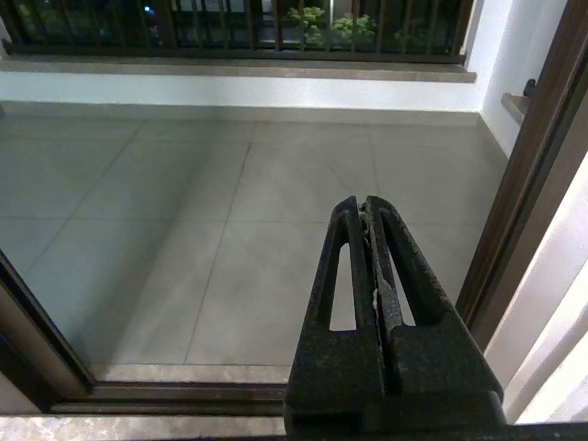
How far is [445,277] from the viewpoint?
1160 millimetres

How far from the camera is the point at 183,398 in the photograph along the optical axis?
3.282 ft

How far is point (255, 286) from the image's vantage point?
3.838 ft

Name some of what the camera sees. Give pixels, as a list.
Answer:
- dark door jamb (526,184)

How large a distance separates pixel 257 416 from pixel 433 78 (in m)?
1.681

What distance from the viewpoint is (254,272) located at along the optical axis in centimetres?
120.9

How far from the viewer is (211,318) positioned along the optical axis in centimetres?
111.1

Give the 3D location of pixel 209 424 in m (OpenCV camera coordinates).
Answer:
(-0.207, 0.503, 0.978)

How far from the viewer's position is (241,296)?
45.41 inches

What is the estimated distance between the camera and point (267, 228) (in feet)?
4.370

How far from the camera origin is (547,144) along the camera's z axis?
37.1 centimetres

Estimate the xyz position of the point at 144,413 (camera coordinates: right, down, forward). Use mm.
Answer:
(-369, 481, 1005)
